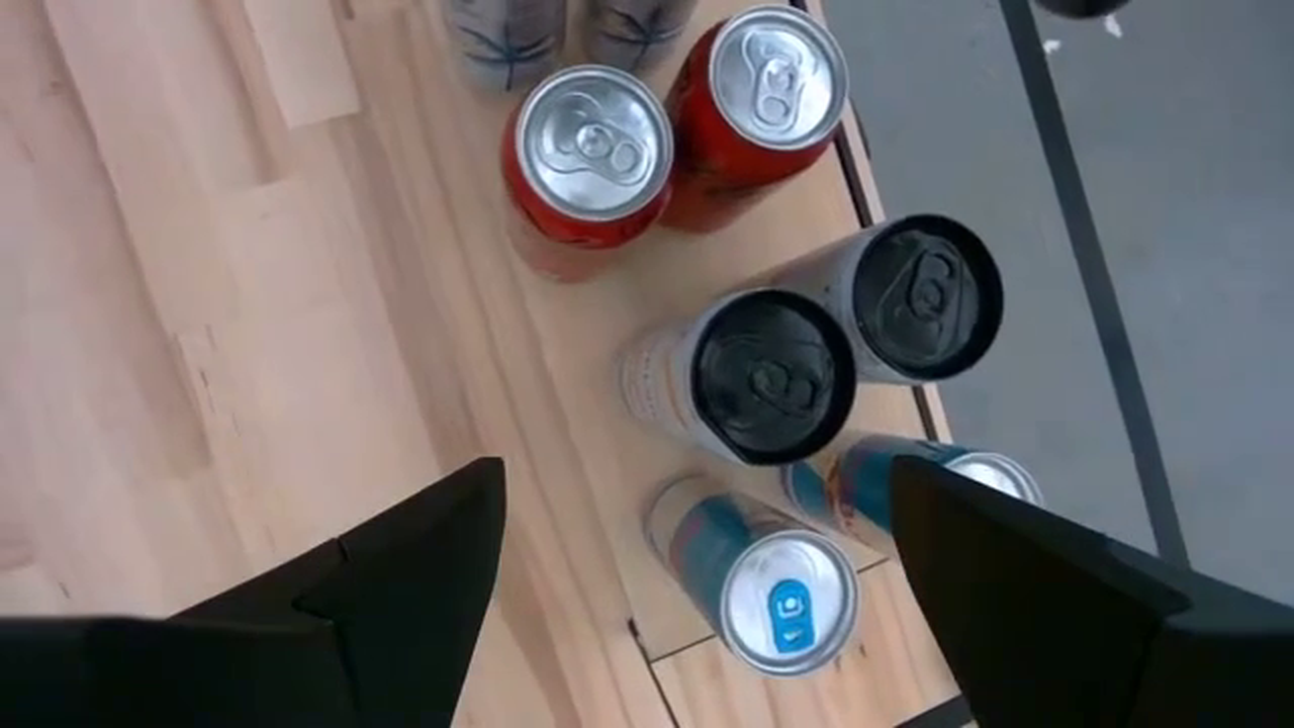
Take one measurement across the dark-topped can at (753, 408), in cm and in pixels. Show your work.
Actual span ≈ 5.3 cm
Edge pixels: (707, 310), (780, 464)
Apparent span = sqrt((780 - 707)^2 + (464 - 310)^2) = 170 px
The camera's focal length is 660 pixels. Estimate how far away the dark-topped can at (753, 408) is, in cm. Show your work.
Distance = focal length * actual span / apparent span = 660 * 5.3 / 170 = 20.6 cm
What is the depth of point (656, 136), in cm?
23.1
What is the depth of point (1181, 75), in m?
1.50
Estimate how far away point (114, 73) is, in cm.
34.6
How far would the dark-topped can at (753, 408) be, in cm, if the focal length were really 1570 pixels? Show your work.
Distance = focal length * actual span / apparent span = 1570 * 5.3 / 170 = 48.9 cm
